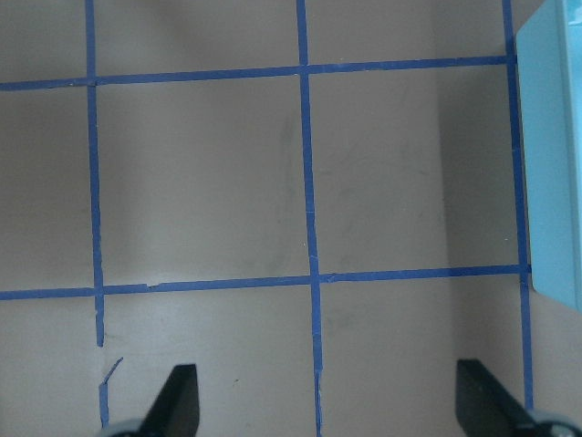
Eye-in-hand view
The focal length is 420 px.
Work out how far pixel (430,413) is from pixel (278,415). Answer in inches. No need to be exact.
7 inches.
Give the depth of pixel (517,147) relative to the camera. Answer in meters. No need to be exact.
0.49 meters.
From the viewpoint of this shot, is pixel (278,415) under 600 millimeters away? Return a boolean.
True
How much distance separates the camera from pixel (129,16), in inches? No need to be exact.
19 inches.
